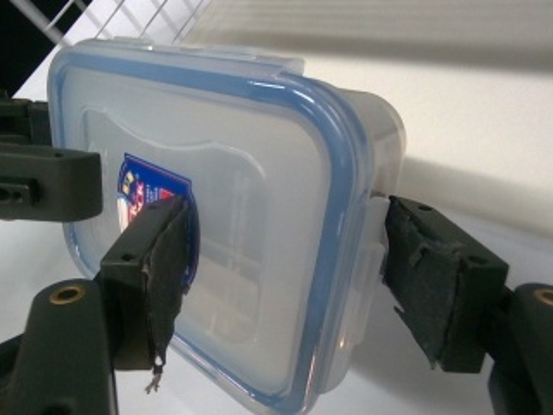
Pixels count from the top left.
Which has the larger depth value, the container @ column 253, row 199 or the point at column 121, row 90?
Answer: The point at column 121, row 90
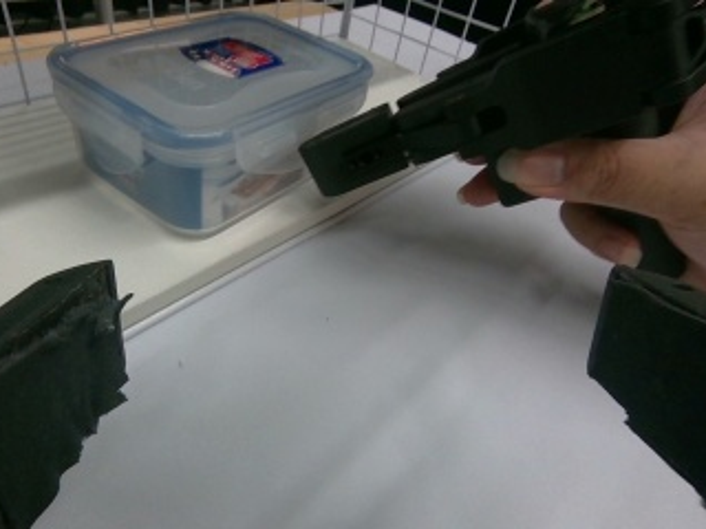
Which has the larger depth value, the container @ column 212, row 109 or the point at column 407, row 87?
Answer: The point at column 407, row 87
